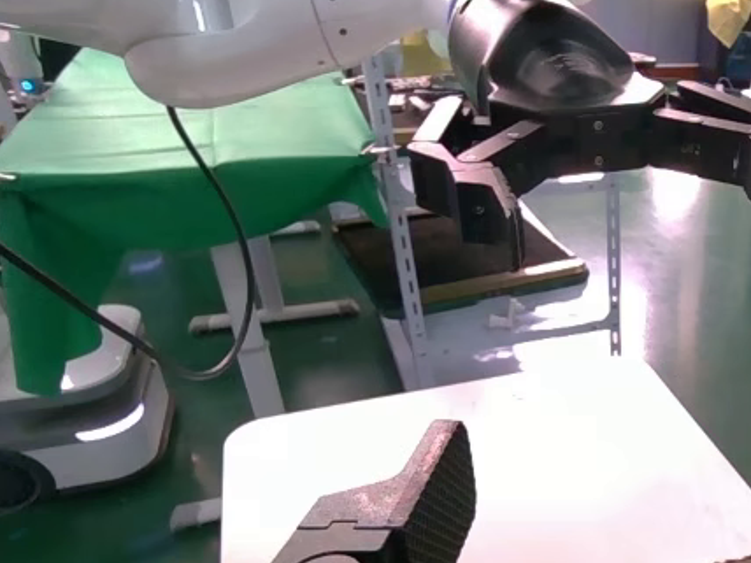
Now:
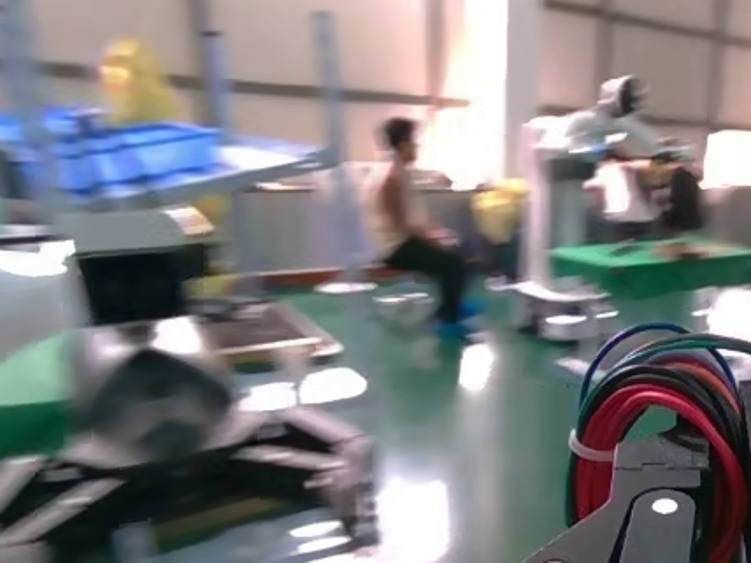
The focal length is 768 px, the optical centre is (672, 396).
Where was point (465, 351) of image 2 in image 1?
hidden
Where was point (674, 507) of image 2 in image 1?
moved
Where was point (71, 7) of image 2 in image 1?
out of view
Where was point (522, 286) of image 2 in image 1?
[748, 94]
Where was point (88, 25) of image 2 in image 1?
out of view
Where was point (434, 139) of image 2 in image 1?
out of view
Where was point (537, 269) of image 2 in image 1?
out of view
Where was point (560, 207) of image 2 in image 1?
out of view
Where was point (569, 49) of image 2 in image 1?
out of view
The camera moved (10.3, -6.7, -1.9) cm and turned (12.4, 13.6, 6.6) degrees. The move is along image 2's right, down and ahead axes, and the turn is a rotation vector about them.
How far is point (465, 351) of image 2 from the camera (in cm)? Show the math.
In image 1: hidden, so can't triangulate
Depth by eye ≈ 395.5 cm
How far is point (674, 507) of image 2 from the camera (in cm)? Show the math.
In image 1: it moved, so can't triangulate
Depth by eye ≈ 11.5 cm
